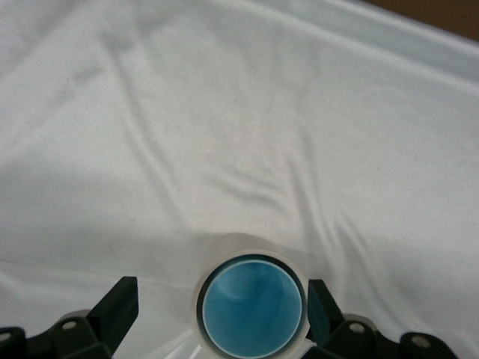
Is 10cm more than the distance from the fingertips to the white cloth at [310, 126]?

no

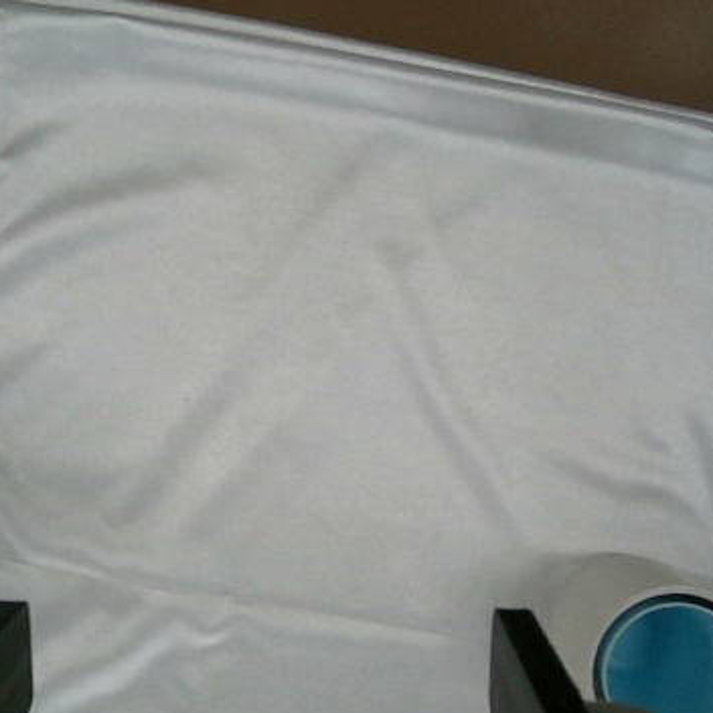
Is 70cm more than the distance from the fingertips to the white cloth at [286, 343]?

yes

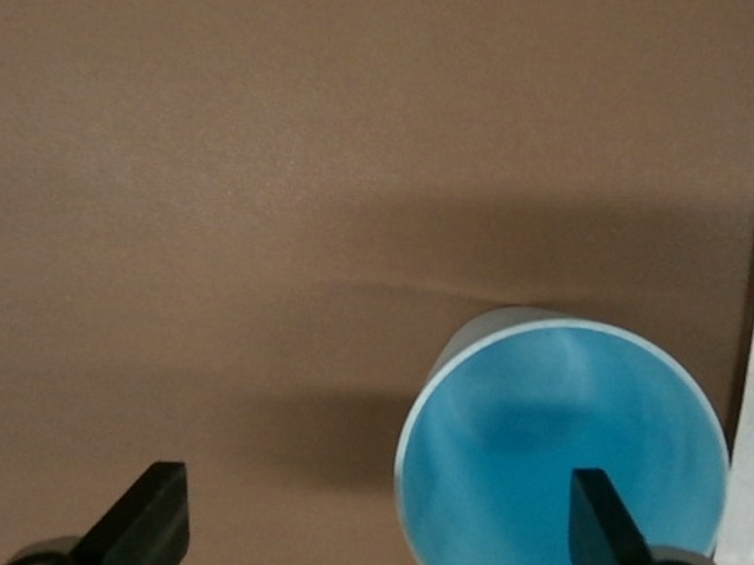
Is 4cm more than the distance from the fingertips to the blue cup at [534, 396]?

no

